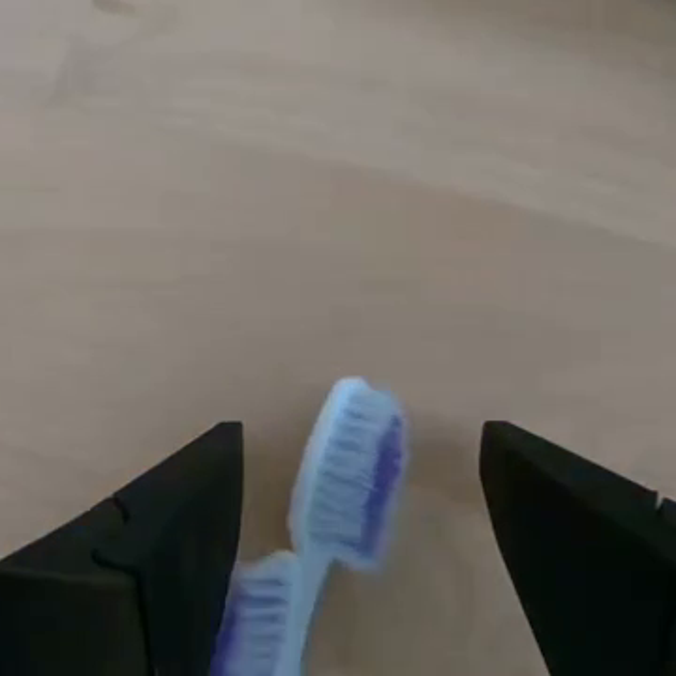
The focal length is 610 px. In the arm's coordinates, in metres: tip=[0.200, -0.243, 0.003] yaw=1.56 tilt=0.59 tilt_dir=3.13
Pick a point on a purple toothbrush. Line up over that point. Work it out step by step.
Purple toothbrush: at (348, 466)
Spot straight below the gripper: (363, 442)
Error right in the picture ≈ -0.004 m
Error up in the picture ≈ -0.004 m
Picture right, in the arm's axes = (cos(yaw), sin(yaw)) = (cos(1.56), sin(1.56)) = (0.011, 1.000)
Picture up, in the arm's axes = (-sin(yaw), cos(yaw)) = (-1.000, 0.011)
Move = error right · picture right + error up · picture up = -0.004 · (0.011, 1.000) + (-0.004) · (-1.000, 0.011) = (0.004, -0.004) m
New position = tip + move = (0.200, -0.243) + (0.004, -0.004) = (0.204, -0.247) m
Distance to move = √(0.004² + (-0.004)²) = 0.006 m
Already lined up (within 0.02 m)? 0.006 < 0.02, so yes
